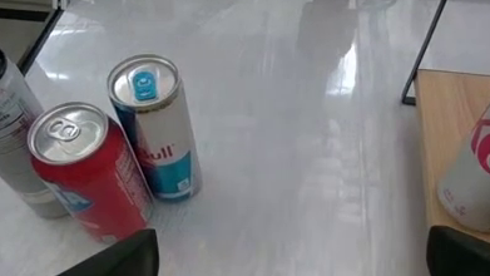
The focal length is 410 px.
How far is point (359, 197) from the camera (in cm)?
38.9
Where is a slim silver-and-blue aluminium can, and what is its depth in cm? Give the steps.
Pixel: (145, 85)
Edge pixels: (127, 135), (189, 120)
Apparent span = √((189 − 127)² + (135 − 120)²) = 64 px
Real span ≈ 4.6 cm
Depth = focal length × real span / apparent span = 410 × 4.6 / 64 = 29.5 cm
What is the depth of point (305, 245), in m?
0.36
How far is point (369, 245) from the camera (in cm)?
36.3
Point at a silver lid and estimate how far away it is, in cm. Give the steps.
Pixel: (68, 133)
Edge pixels: (29, 133), (105, 133)
Apparent span = 105 − 29 = 76 px
Real span ≈ 5.1 cm
Depth = focal length × real span / apparent span = 410 × 5.1 / 76 = 27.5 cm
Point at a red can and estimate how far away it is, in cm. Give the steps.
Pixel: (84, 159)
Edge pixels: (60, 198), (127, 142)
Apparent span = √((127 − 60)² + (198 − 142)²) = 87 px
Real span ≈ 6.0 cm
Depth = focal length × real span / apparent span = 410 × 6.0 / 87 = 28.3 cm
